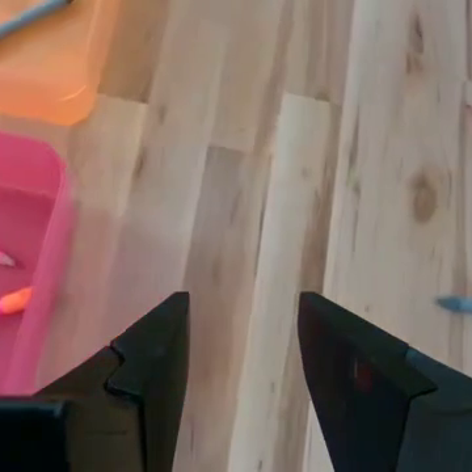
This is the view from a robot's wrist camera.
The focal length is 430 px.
**If you swept your gaze across the photo from one side edge to the other, which edge, right or left, should you start from to reach the grey crayon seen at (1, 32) as early as possible? Answer in JSON.**
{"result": "left"}

**For a narrow frame that holds only half the photo, right or left, which half should go in so the grey crayon is excluded? Answer in JSON.**
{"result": "right"}

